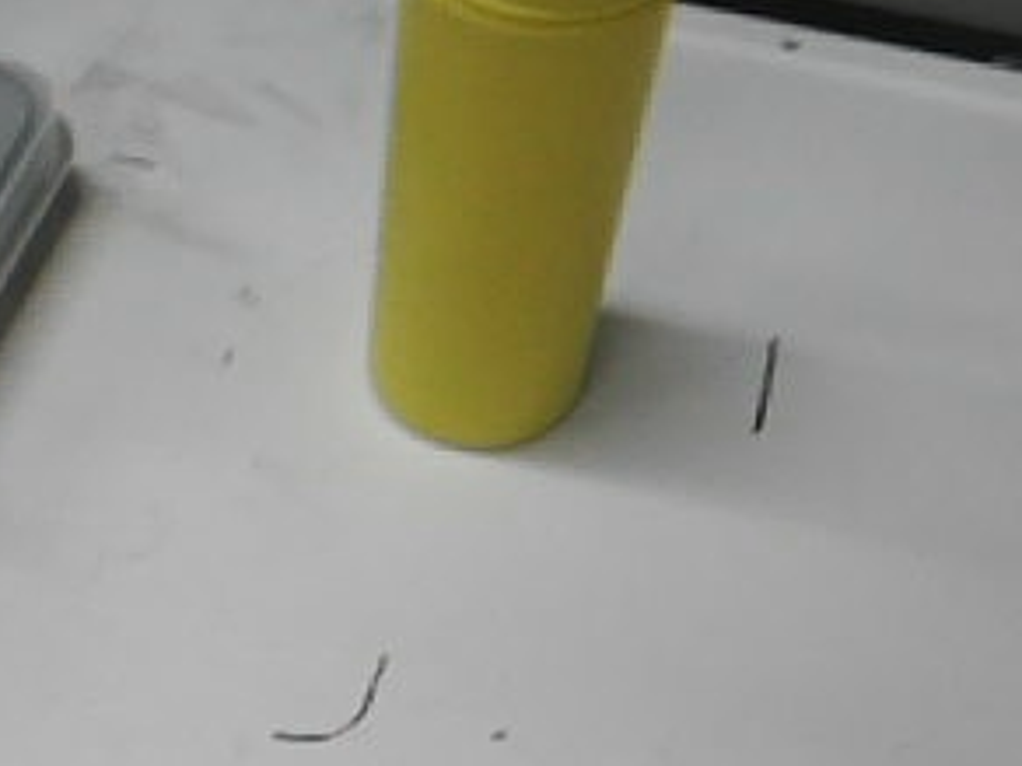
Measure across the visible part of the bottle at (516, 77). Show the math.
Physical size ≈ 6.1 cm
Edge pixels: (398, 40), (645, 118)
Size in pixels = √((645 - 398)² + (118 - 40)²) = 259 px
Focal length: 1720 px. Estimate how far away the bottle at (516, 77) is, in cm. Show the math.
Distance = focal length × physical size / size in pixels = 1720 × 6.1 / 259 = 40.5 cm
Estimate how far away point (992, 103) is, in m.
0.589
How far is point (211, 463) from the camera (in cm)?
47.9
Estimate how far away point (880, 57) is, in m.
0.599
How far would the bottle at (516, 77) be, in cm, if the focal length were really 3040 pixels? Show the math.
Distance = focal length × physical size / size in pixels = 3040 × 6.1 / 259 = 71.6 cm
